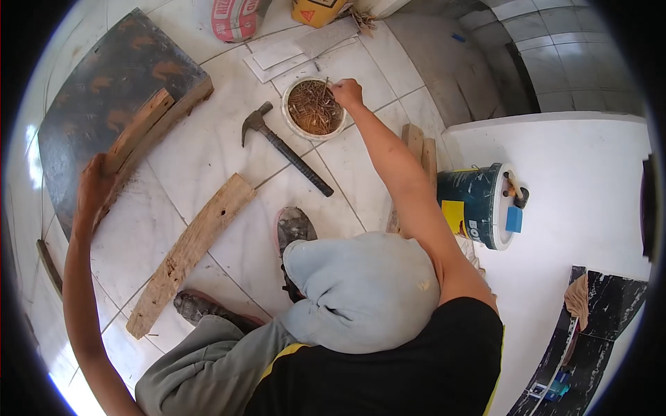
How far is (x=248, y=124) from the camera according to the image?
1.557 feet

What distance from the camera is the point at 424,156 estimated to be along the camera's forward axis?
27.57 inches

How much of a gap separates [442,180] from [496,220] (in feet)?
0.90

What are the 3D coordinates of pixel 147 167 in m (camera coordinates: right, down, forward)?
(-0.471, -0.106, 0.391)

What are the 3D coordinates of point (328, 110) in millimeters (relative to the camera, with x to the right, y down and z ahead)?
(-7, -285, 573)

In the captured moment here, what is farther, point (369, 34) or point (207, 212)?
point (369, 34)

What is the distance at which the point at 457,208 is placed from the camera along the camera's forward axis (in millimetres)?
638

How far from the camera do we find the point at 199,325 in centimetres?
33.5

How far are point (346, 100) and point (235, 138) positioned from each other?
29.1 centimetres

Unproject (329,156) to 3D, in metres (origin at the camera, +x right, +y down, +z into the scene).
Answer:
(-0.005, -0.149, 0.603)

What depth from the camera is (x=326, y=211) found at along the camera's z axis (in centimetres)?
61.3

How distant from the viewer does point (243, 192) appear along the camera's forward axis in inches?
18.08

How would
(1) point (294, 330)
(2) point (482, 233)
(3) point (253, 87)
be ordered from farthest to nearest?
(2) point (482, 233)
(3) point (253, 87)
(1) point (294, 330)

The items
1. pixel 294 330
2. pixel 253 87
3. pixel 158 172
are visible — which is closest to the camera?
pixel 294 330

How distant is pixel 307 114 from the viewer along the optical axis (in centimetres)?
54.9

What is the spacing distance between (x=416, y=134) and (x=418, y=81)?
286 millimetres

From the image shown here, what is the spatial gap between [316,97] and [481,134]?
2.073ft

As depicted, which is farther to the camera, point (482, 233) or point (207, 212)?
point (482, 233)

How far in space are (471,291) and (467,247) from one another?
3.444 ft

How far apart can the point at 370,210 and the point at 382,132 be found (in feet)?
1.06

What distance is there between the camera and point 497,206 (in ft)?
1.62

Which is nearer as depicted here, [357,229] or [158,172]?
[158,172]

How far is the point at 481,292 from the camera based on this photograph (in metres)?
0.16
